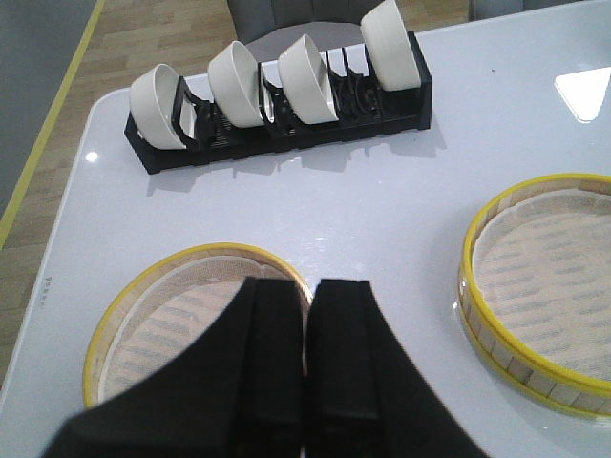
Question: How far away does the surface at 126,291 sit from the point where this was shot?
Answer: 0.472 meters.

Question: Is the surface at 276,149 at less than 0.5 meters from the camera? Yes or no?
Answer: No.

